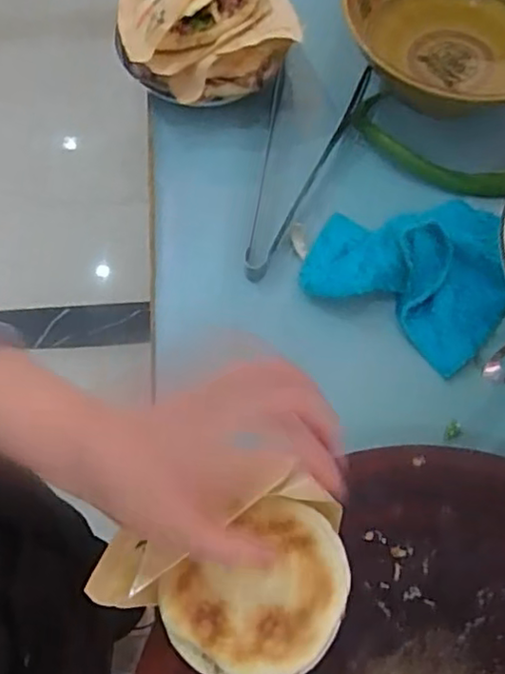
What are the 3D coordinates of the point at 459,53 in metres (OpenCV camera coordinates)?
(0.190, -0.257, 0.631)

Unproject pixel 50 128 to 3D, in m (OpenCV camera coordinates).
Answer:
(-0.593, -0.601, 1.937)

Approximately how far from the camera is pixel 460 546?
0.419 meters

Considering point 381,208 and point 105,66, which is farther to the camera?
point 105,66

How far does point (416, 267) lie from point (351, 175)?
0.398 feet

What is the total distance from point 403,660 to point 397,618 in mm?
25

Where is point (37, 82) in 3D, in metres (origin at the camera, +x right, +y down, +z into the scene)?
(-0.631, -0.736, 1.948)

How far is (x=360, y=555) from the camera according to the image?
1.353ft

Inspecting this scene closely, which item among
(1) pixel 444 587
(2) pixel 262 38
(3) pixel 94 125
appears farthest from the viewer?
(3) pixel 94 125

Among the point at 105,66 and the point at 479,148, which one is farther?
the point at 105,66

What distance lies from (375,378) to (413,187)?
18.6 cm

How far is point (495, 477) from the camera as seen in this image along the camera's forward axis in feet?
1.441

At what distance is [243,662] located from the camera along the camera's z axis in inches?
13.66

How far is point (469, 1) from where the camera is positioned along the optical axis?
0.655 metres

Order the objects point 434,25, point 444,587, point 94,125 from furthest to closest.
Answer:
point 94,125 → point 434,25 → point 444,587

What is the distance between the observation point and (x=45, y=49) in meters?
1.925

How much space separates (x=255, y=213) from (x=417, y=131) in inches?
7.34

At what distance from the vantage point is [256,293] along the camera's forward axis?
55.2 cm

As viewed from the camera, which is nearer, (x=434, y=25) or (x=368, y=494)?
(x=368, y=494)

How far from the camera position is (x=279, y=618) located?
35.2 cm

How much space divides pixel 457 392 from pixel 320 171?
0.229 meters

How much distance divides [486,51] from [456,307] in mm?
268

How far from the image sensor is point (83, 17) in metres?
1.949
